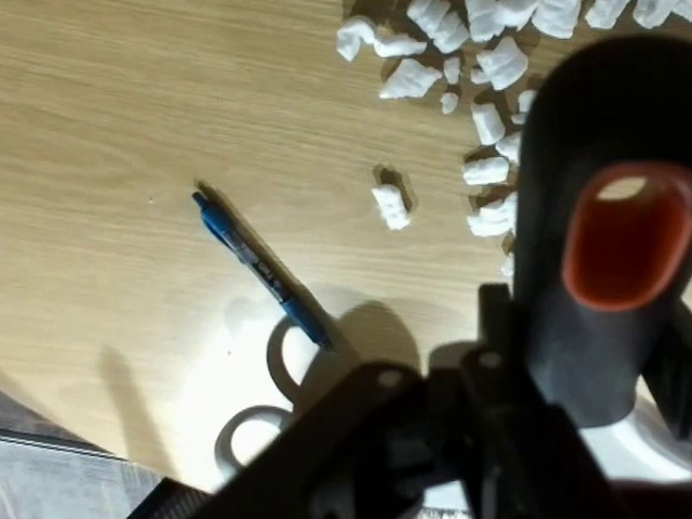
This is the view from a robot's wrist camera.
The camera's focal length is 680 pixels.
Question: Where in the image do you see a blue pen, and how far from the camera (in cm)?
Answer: <257, 266>, 44.8 centimeters

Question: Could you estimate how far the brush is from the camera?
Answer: I can't find the brush in this picture.

